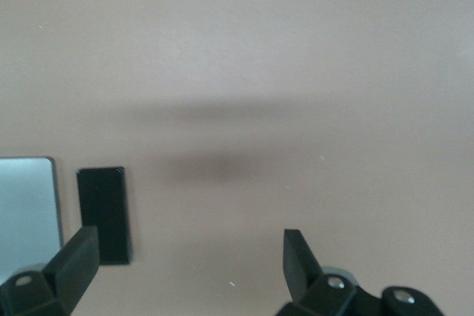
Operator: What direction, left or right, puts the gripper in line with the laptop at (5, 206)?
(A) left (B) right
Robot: A
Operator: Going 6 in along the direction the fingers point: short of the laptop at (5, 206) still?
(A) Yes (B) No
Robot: A
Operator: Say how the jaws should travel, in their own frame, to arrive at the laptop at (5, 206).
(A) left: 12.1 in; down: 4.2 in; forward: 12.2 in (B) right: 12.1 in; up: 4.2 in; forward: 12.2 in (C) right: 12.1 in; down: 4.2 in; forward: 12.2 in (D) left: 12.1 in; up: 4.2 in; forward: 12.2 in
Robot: A
